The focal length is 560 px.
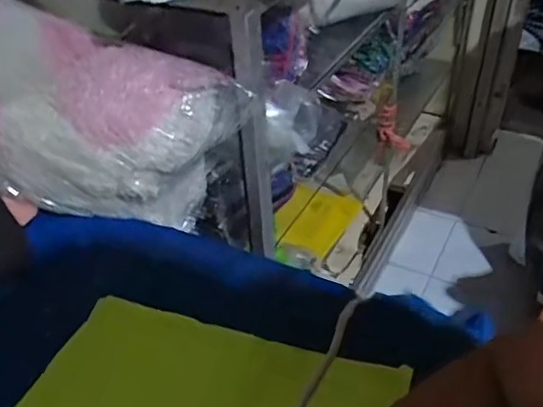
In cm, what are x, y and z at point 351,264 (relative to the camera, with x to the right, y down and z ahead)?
(22.9, 17.7, 160.7)

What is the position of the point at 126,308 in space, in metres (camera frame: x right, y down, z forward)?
(-0.170, 0.123, 0.650)

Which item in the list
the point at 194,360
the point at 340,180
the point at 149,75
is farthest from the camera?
the point at 340,180

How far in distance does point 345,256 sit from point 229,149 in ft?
3.173

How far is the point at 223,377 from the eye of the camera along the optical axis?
56.0 cm

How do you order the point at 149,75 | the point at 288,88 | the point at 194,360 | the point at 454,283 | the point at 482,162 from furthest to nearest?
1. the point at 482,162
2. the point at 454,283
3. the point at 288,88
4. the point at 149,75
5. the point at 194,360

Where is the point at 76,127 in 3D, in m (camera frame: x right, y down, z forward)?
(-0.238, -0.093, 0.680)

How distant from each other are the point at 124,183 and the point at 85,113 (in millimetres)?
98

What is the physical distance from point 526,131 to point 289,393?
94.81 inches

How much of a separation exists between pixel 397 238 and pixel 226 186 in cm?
100.7

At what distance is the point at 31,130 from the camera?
0.696 m

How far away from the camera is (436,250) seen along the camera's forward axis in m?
1.728

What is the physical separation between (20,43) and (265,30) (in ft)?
1.185

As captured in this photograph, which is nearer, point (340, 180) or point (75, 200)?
point (75, 200)

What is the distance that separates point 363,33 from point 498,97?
1124 millimetres

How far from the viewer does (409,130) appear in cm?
223.3

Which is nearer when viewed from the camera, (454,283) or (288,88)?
(288,88)

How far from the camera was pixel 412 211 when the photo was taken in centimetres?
194.2

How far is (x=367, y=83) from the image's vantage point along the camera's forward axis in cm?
139.0

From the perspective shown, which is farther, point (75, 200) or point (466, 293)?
point (466, 293)

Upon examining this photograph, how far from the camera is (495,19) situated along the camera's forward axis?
6.116 feet

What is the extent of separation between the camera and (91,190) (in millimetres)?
717

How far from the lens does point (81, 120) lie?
67.7 cm
